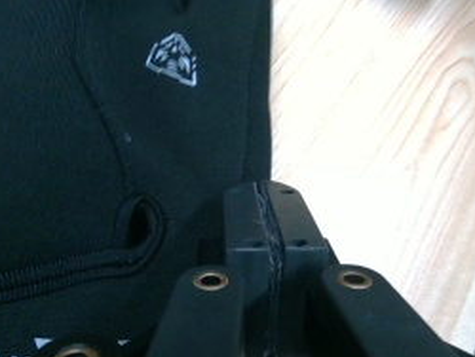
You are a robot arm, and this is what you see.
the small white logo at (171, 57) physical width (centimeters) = 1.5
